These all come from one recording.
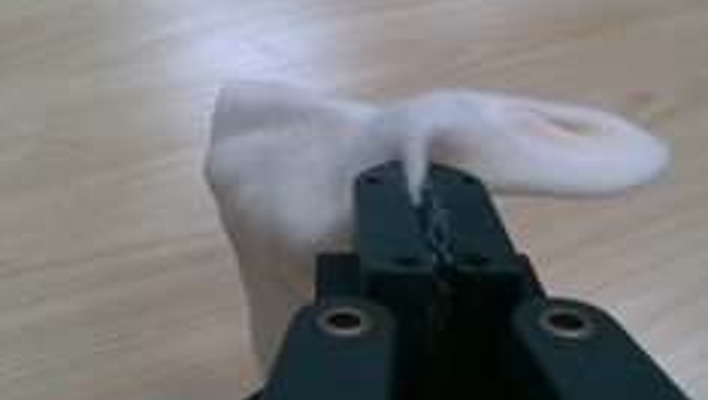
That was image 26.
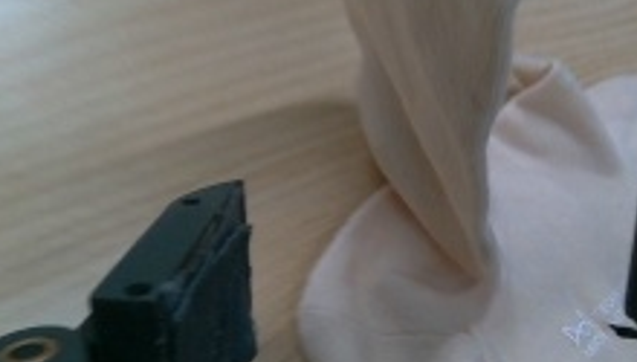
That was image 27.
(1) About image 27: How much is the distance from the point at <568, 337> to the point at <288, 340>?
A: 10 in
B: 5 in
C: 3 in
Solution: C
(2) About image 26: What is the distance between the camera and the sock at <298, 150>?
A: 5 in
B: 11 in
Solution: A
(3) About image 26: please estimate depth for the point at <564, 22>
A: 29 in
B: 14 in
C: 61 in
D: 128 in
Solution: B
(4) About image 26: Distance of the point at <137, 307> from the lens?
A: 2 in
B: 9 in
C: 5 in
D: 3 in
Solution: B
